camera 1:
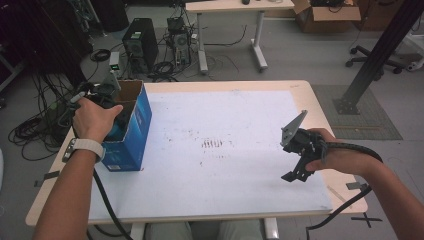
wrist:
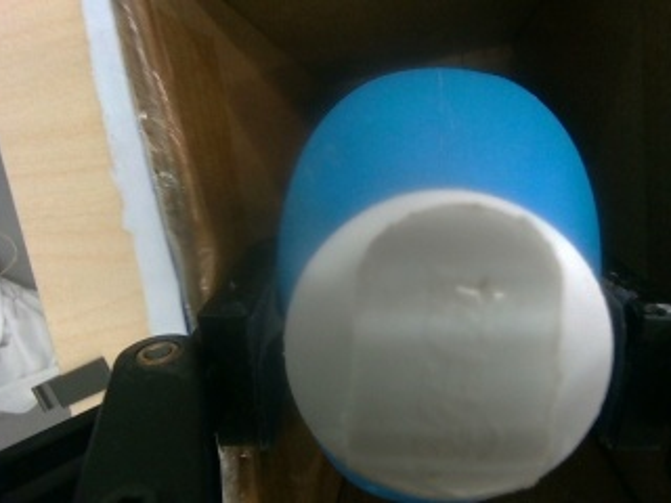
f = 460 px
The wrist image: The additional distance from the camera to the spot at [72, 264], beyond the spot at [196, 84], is 202 mm.
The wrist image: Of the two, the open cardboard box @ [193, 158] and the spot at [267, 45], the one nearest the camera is the open cardboard box @ [193, 158].
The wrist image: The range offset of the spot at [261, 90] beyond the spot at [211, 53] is 29 mm.
